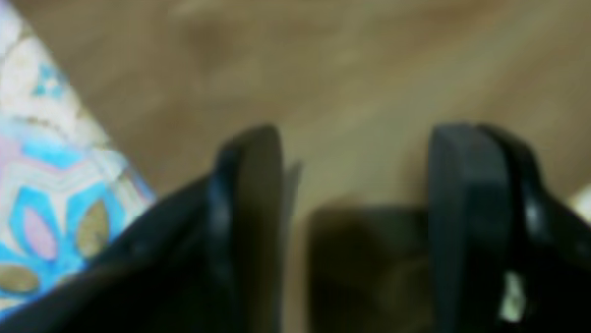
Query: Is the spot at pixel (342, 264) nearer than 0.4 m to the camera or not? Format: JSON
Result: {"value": true}
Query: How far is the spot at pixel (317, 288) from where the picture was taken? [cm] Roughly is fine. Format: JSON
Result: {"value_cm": 16}
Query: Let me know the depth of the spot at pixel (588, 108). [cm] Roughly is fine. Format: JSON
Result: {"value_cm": 16}
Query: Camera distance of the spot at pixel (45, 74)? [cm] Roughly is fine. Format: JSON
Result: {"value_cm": 19}
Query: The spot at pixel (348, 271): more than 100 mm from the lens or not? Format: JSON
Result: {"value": true}
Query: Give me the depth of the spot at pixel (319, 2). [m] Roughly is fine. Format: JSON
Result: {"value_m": 0.18}
